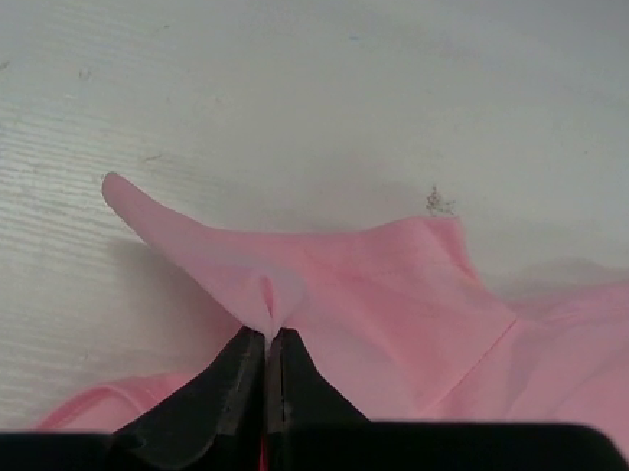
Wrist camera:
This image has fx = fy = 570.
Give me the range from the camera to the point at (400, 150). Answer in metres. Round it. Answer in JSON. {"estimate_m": 0.27}
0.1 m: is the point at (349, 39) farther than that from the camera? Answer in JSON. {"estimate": true}
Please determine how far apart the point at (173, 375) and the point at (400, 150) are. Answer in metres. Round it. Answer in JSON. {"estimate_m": 0.14}
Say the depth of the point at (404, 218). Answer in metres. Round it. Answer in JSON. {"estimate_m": 0.26}
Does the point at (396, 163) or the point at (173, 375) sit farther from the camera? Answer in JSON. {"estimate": "point at (396, 163)"}
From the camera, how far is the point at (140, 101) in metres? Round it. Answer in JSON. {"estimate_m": 0.23}
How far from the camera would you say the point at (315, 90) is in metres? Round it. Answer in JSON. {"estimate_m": 0.26}
